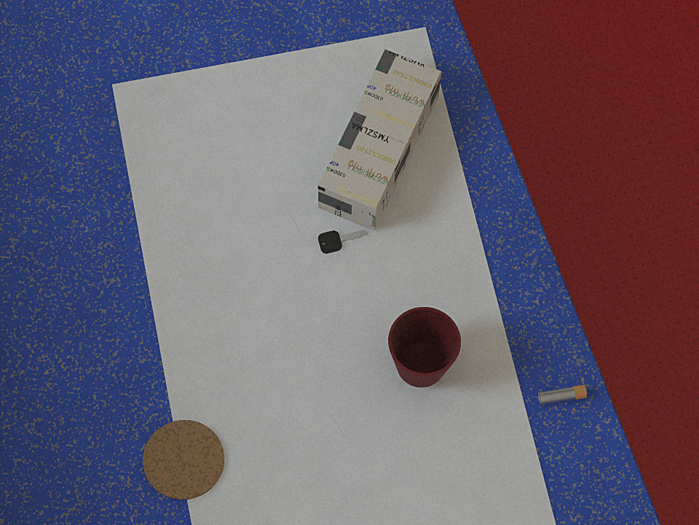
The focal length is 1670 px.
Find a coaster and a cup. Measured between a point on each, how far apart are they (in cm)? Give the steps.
Coaster: pixel (183, 459), depth: about 174.9 cm
Cup: pixel (424, 345), depth: about 179.9 cm
Difference in the image plane: about 28.0 cm
Depth difference = 179.9 - 174.9 = 5.0 cm
Straight-line distance = sqrt(difference in the image plane^2 + depth difference^2) = sqrt(28.0^2 + 5.0^2) = 28.4 cm
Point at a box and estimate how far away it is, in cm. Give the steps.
Position in the image: (378, 140)
Edges: (342, 216), (416, 61)
Apparent size = sqrt((416 - 342)^2 + (216 - 61)^2) = 172 px
Physical size: about 19.3 cm
Depth = focal length * physical size / apparent size = 1670 * 19.3 / 172 = 187.4 cm
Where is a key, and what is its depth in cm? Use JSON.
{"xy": [336, 240], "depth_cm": 184.4}
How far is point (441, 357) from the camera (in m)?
1.794
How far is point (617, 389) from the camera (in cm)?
253.7
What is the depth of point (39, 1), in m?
1.958
